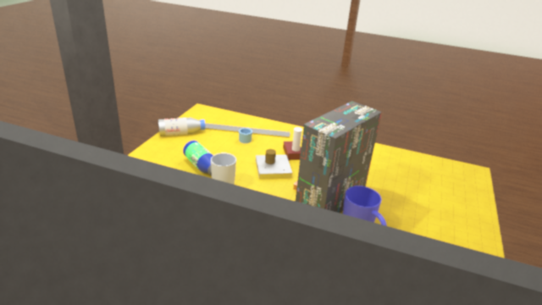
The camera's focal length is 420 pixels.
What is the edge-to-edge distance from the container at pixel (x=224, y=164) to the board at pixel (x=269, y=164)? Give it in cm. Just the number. 6.6
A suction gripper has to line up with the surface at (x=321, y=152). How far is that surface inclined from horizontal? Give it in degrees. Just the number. 90
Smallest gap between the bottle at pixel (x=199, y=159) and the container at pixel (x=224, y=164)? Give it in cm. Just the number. 0.7
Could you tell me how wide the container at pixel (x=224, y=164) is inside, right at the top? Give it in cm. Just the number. 5.5
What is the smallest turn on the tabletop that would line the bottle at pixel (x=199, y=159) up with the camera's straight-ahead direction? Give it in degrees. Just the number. 39
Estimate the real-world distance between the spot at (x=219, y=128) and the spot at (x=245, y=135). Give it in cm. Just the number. 10.9
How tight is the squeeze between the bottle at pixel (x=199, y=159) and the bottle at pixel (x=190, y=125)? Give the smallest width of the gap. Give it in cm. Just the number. 10.2
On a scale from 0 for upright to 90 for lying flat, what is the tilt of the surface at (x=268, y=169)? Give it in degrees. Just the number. 88
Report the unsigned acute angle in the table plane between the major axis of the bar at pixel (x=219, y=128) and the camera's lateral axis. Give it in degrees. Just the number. 6
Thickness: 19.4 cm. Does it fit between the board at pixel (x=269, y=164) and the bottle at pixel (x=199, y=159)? no
